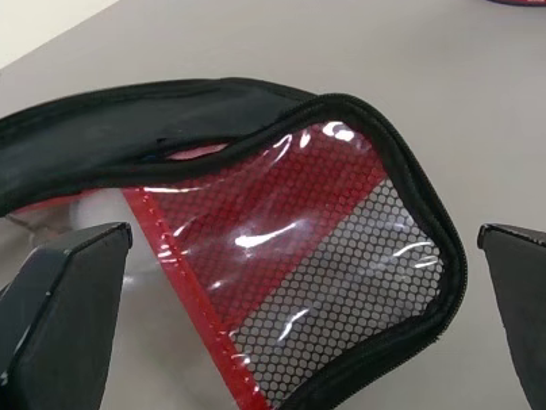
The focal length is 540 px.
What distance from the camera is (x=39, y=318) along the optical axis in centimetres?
6.4

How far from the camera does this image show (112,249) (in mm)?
93

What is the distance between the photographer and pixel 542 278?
0.084 metres

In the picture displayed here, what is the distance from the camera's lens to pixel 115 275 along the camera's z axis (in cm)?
9.5

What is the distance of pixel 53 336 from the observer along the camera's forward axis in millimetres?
66

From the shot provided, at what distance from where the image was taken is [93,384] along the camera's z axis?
0.080 meters
